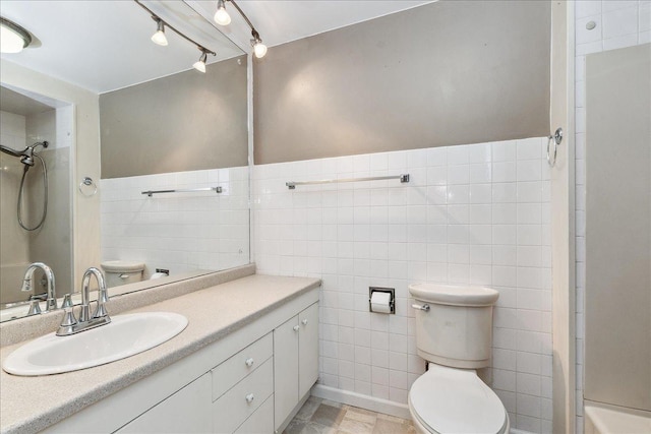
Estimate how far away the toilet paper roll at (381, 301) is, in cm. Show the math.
Edge pixels: (380, 291), (380, 313)
Real size ≈ 12.9 cm
Size in pixels = 313 − 291 = 22 px
Focal length ≈ 290 px
Depth = focal length × real size ÷ size in pixels = 290 × 12.9 ÷ 22 = 170.0 cm
